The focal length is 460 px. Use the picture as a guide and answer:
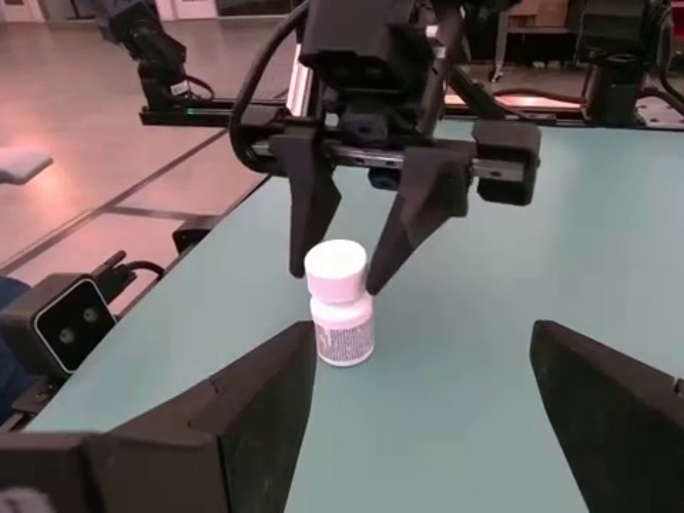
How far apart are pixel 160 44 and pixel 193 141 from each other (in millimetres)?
2595

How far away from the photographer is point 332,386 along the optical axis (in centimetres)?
25.5

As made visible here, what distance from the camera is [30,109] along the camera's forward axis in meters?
3.834

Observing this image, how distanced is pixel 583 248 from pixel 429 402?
0.194 metres

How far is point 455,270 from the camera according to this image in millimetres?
335

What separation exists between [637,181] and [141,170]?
9.031 ft

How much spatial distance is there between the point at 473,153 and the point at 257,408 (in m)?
0.192

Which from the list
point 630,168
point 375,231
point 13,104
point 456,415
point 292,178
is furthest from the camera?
point 13,104

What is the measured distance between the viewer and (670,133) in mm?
507

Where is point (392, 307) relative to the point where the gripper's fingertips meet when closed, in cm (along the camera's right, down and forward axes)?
(1.5, 1.5, 19.8)

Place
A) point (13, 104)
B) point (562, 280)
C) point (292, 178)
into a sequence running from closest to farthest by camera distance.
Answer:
point (292, 178) < point (562, 280) < point (13, 104)

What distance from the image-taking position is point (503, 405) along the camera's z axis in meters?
0.234

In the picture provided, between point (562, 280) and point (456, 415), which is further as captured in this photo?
point (562, 280)

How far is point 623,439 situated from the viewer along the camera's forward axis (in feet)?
0.225

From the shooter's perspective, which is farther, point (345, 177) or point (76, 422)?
point (345, 177)

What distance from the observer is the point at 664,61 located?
46.7 cm

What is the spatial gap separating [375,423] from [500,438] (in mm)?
62

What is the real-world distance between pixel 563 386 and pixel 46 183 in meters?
3.106

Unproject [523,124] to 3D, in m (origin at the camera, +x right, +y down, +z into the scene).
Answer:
(0.091, -0.066, 0.224)

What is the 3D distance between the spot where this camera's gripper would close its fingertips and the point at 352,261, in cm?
13.3

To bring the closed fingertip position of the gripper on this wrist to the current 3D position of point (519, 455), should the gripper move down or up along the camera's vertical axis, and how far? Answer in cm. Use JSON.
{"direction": "down", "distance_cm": 7.5}

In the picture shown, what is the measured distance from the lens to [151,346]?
0.948 ft

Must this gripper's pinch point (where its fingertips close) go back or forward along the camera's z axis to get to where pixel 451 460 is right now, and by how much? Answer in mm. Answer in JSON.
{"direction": "forward", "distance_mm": 104}

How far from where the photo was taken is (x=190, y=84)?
27.27 inches

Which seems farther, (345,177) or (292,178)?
(345,177)

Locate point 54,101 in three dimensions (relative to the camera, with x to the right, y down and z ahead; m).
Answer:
(-2.339, -1.264, 3.948)

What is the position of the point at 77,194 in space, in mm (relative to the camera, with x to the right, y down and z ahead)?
(-1378, -324, 2520)
